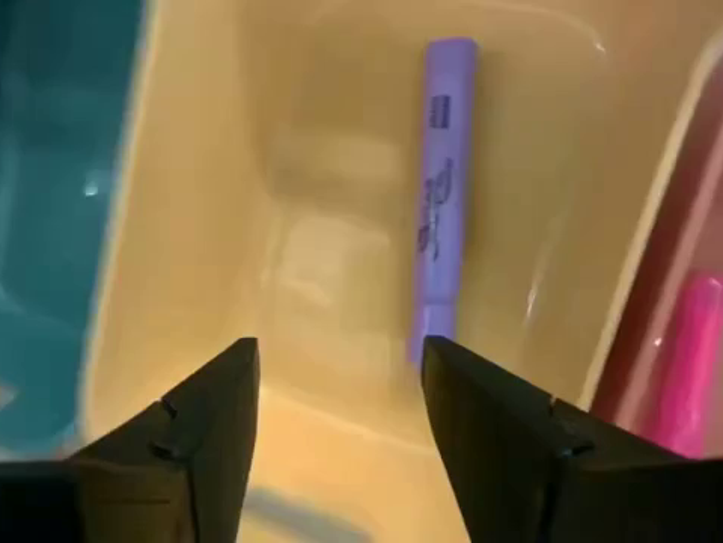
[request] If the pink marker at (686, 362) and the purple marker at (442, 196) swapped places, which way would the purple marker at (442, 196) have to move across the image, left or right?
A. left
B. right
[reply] B.
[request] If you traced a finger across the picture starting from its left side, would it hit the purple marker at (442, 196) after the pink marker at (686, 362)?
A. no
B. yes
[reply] A.
